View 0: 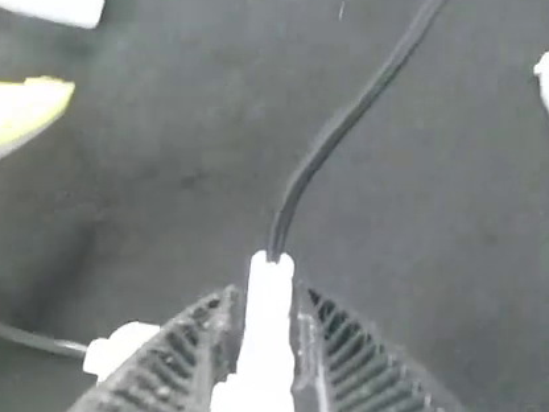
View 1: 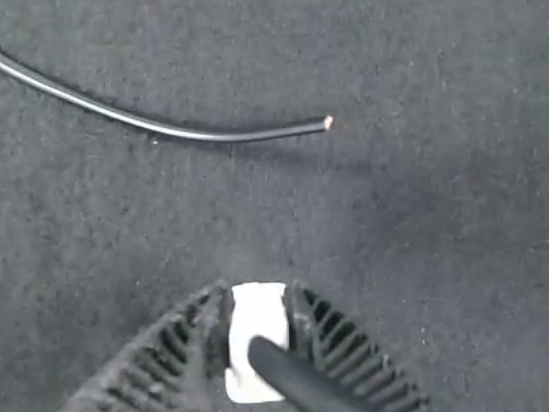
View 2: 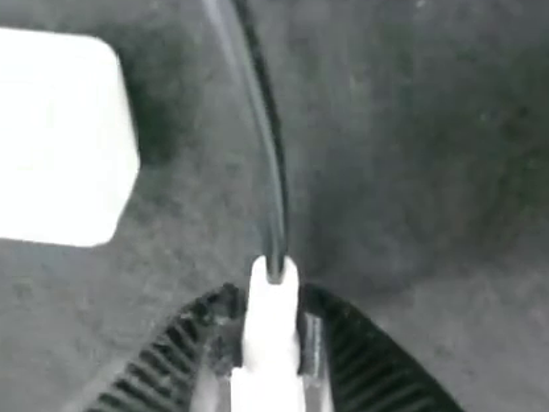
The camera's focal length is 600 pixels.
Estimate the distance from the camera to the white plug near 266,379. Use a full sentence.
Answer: The distance between the lens and the white plug near 266,379 is 0.126 metres.
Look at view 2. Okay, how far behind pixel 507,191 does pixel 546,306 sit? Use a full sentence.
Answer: Pixel 546,306 is more remote from the camera than pixel 507,191 by 0.022 metres.
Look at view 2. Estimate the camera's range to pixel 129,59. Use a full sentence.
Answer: Measured from the camera, pixel 129,59 is 0.100 metres away.
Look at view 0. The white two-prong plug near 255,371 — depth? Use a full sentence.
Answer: The white two-prong plug near 255,371 has a depth from the camera of 0.125 metres.
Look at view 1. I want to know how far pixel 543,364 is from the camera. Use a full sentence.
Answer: Measured from the camera, pixel 543,364 is 0.177 metres away.
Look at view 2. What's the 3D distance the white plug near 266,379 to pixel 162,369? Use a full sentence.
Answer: A string stretched from the white plug near 266,379 to pixel 162,369 would measure 0.031 metres.
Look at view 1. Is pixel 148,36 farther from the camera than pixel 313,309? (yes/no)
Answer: yes
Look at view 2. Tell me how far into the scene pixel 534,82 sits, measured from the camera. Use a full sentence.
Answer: Looking through the camera, pixel 534,82 is about 0.094 metres away.
